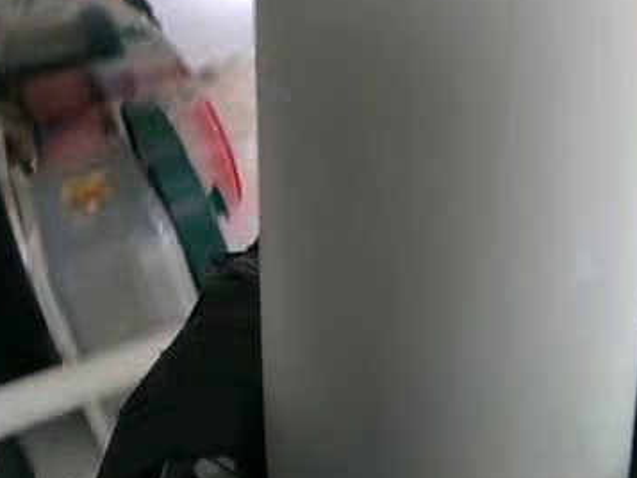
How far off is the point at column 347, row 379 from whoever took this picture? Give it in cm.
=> It's about 5.7 cm away.
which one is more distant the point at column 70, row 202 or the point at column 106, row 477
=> I think the point at column 70, row 202.
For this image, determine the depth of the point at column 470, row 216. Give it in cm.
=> It's 5.4 cm away.
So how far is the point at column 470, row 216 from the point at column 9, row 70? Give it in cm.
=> The distance is about 107.5 cm.
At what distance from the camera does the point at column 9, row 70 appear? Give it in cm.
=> 101.1 cm, roughly.
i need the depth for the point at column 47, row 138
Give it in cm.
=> About 101.0 cm.
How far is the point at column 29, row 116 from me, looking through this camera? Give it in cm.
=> That's 108.3 cm.
